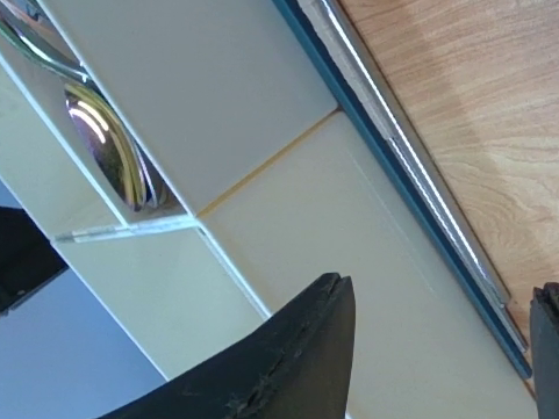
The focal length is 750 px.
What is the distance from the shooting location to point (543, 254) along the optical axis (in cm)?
24.7

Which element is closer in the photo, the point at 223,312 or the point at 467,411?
the point at 467,411

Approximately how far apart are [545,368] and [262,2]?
0.187 m

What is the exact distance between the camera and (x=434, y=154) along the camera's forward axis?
26.1 cm

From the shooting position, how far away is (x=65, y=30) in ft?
0.768

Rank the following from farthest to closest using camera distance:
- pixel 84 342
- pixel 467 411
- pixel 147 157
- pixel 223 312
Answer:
pixel 84 342 → pixel 223 312 → pixel 467 411 → pixel 147 157

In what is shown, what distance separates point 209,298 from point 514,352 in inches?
9.09

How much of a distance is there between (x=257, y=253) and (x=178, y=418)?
0.570 feet

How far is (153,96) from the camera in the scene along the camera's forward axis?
0.803ft

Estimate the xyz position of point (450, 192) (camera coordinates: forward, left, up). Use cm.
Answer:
(26.7, -6.2, 0.6)

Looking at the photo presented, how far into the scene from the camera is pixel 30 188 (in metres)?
0.445

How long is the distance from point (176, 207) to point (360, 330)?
7.9cm

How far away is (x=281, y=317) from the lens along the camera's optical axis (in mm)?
120

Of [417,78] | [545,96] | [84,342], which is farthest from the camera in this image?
[84,342]

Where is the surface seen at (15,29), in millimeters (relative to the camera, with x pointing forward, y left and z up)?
(263, 83, 58)

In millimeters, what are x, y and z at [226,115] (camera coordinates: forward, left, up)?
(256, 16, 31)

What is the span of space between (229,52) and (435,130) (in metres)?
0.074

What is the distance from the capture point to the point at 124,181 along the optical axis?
297 millimetres

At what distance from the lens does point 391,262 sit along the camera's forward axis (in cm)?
28.1

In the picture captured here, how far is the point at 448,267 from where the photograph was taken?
292mm

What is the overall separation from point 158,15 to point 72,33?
28 millimetres

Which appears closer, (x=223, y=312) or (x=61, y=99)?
(x=61, y=99)
